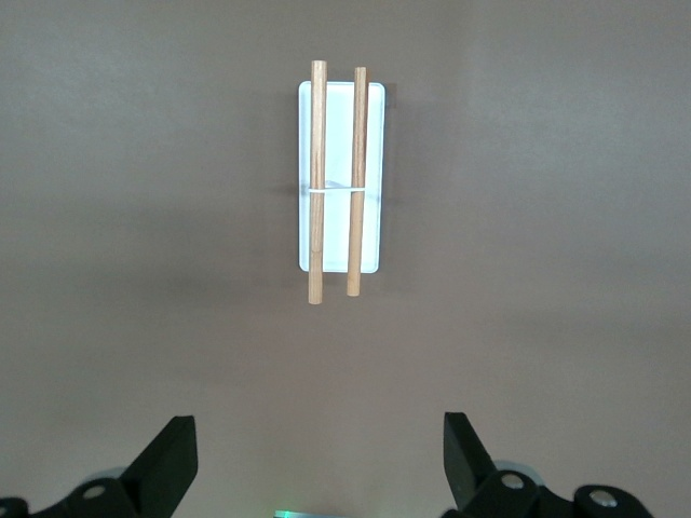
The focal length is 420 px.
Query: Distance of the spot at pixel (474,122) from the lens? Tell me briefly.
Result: 52.0 cm from the camera.
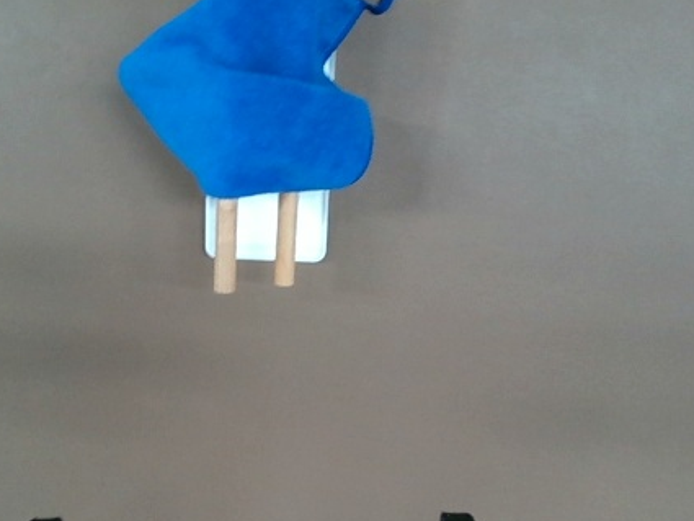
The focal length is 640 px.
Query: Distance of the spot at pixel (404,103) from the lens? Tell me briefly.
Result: 54.5 cm from the camera.
